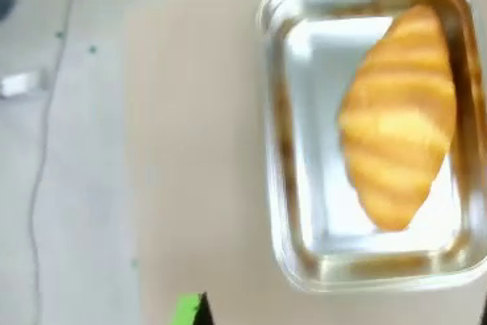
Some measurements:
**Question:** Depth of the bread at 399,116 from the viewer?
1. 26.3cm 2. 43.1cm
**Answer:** 1.

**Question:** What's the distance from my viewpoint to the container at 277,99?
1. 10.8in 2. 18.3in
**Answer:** 1.

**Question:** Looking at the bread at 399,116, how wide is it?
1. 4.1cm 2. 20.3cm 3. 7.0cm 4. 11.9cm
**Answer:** 3.

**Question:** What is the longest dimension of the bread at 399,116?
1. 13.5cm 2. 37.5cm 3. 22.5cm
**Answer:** 1.

